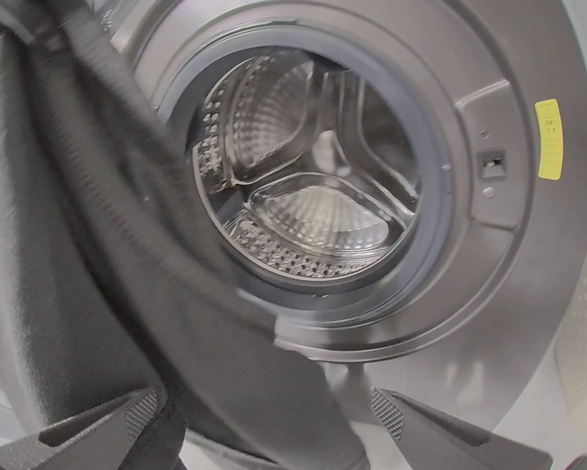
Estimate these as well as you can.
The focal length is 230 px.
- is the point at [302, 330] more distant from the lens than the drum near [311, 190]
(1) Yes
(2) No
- 2
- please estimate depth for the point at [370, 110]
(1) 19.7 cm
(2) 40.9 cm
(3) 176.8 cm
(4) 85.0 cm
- 2
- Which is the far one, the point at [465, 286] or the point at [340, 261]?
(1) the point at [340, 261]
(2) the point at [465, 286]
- 1
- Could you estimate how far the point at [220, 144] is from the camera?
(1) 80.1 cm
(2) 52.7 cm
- 2
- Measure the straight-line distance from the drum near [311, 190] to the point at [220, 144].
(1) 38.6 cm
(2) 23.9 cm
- 2
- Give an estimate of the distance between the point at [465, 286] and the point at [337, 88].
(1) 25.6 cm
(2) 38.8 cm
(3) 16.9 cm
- 2
